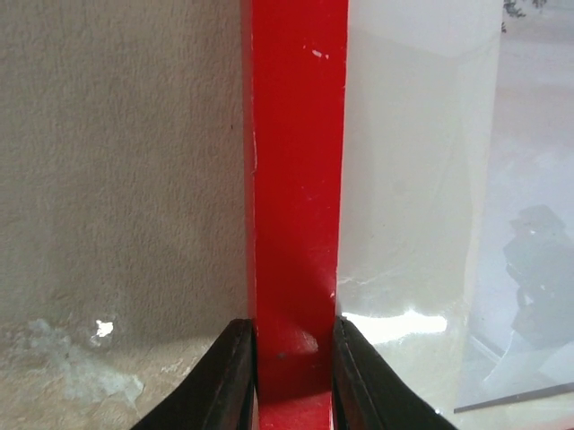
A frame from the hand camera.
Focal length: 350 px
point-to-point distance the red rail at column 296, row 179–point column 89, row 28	0.06 m.
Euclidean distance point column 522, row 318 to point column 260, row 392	0.09 m.
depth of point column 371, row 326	0.10 m.
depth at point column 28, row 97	0.08 m.
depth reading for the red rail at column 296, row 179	0.08 m.
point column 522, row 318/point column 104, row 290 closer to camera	Point column 104, row 290.
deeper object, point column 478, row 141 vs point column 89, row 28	Point column 478, row 141.
